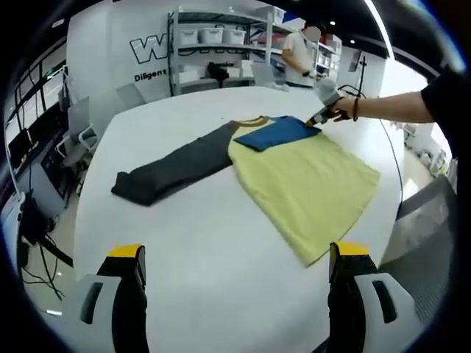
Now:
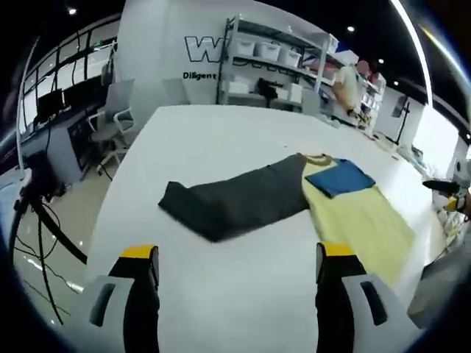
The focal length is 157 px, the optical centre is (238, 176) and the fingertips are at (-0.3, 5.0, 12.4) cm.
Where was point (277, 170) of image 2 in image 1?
[206, 140]
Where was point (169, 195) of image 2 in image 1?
[118, 183]
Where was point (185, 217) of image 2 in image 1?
[128, 194]
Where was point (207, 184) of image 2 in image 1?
[145, 166]
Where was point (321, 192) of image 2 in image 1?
[250, 148]
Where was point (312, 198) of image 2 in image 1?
[236, 155]
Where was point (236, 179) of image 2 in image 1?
[169, 156]
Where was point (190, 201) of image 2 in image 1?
[132, 181]
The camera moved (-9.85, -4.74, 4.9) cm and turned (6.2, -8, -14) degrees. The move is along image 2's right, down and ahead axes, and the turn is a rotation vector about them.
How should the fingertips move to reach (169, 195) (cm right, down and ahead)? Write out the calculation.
Same point in image 1: (118, 183)
Lens distortion: too large to triangulate
Estimated depth ≈ 24.4 cm
Right of the camera ≈ -11.7 cm
Down from the camera ≈ 3.2 cm
From the fingertips = (right, down, depth) − fingertips = (-11.7, 3.2, 24.4) − (-0.3, 5.0, 12.4) = (-11.4, -1.8, 12.0) cm
Would closing now pinch that exact spot? no
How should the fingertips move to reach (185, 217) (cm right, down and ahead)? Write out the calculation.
Same point in image 1: (128, 194)
Lens distortion: too large to triangulate
Estimated depth ≈ 21.7 cm
Right of the camera ≈ -7.9 cm
Down from the camera ≈ 6.1 cm
From the fingertips = (right, down, depth) − fingertips = (-7.9, 6.1, 21.7) − (-0.3, 5.0, 12.4) = (-7.6, 1.1, 9.3) cm
Would closing now pinch that exact spot? no
